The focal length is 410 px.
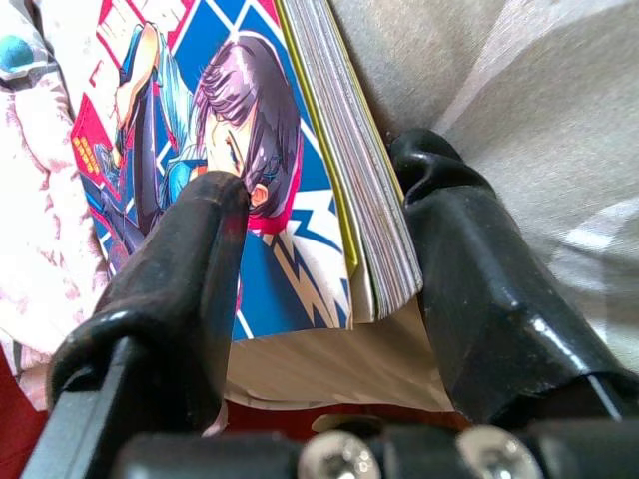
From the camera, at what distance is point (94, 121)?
0.218m

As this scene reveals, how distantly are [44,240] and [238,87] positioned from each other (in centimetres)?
26.2

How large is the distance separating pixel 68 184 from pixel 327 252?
0.824ft

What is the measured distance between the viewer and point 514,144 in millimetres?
81

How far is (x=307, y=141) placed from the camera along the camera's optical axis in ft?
0.291

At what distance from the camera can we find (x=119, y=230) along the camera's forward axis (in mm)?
223

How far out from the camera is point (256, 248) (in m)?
0.115

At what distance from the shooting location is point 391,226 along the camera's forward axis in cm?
8.4

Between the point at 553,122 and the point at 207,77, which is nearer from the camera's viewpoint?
the point at 553,122

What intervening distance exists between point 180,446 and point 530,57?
0.282 ft

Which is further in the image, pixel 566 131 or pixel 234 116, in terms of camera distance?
pixel 234 116

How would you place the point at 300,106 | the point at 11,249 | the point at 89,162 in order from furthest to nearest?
the point at 11,249
the point at 89,162
the point at 300,106

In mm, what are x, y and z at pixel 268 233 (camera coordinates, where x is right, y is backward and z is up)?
(-13, -107, 1)

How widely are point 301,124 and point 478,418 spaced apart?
0.224 feet

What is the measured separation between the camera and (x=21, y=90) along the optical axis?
11.45 inches

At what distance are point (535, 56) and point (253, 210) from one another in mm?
74

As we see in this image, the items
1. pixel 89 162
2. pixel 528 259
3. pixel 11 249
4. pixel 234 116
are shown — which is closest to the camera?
pixel 528 259

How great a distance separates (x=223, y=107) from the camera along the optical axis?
0.398ft

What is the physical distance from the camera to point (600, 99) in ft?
0.222

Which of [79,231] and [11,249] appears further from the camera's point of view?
[11,249]

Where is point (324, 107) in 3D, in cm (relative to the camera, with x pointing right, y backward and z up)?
(0.2, -8.8, 2.9)

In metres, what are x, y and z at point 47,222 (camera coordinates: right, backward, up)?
(-0.196, -0.288, 0.010)

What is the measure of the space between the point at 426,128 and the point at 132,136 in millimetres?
141
